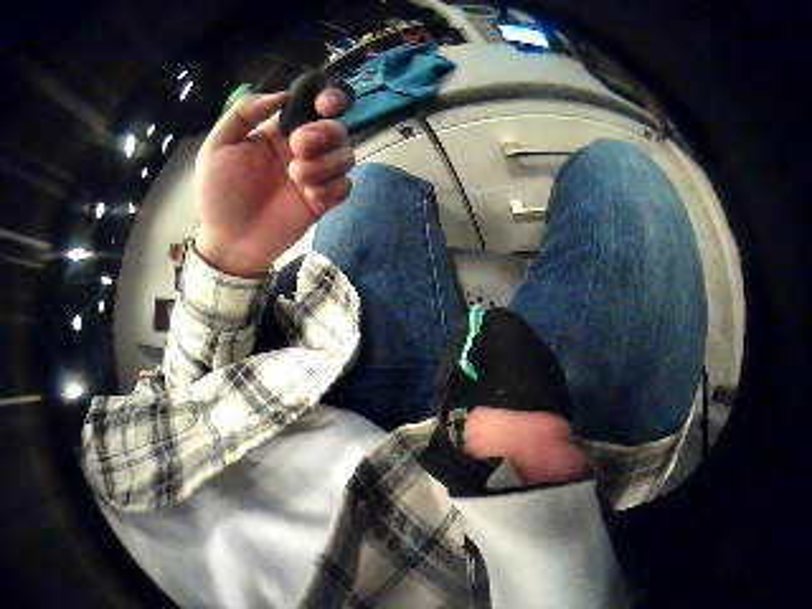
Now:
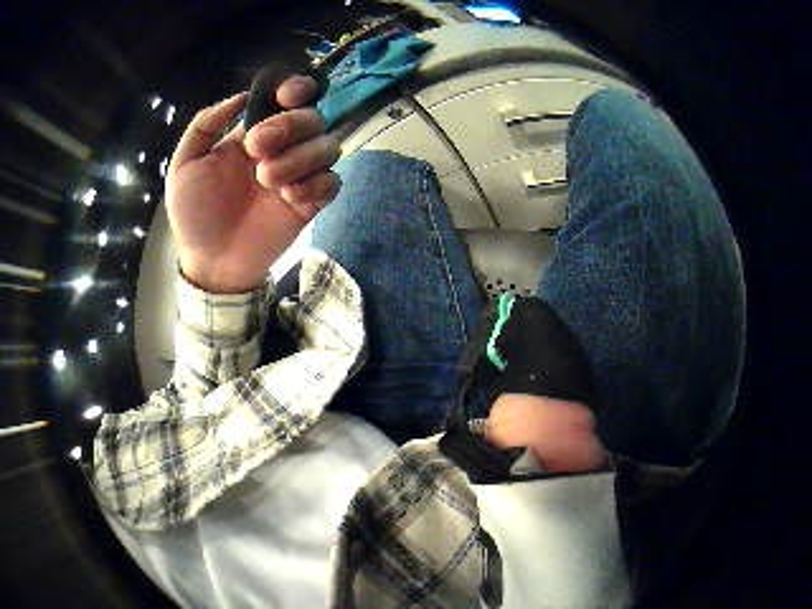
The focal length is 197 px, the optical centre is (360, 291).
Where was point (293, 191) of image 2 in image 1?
moved
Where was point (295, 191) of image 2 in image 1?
moved
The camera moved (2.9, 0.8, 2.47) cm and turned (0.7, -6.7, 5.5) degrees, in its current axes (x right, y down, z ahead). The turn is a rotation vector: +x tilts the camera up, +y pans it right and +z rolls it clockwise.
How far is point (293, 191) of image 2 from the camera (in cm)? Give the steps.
Same point in image 1: it moved, so can't triangulate
Depth ≈ 9.1 cm
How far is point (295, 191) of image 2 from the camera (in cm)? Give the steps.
Same point in image 1: it moved, so can't triangulate
Depth ≈ 9.1 cm
